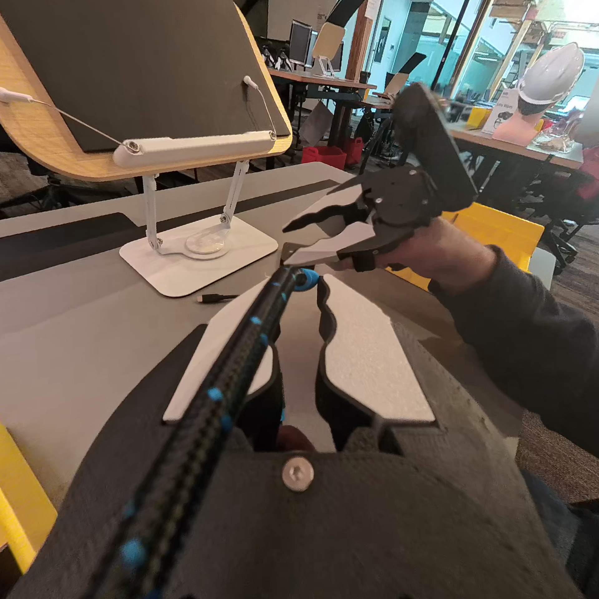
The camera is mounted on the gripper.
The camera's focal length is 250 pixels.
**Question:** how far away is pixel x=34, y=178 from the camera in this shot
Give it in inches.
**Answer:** About 78.5 in from the camera.

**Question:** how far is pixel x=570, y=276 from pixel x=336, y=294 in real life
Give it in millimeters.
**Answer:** My estimate is 2874 mm.

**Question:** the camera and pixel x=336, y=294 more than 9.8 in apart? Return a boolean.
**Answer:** false

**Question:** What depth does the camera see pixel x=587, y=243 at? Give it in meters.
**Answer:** Close to 2.567 m.

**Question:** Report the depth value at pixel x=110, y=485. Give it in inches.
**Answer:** Roughly 2.0 in.

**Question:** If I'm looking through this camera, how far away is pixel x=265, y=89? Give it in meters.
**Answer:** 0.387 m from the camera.

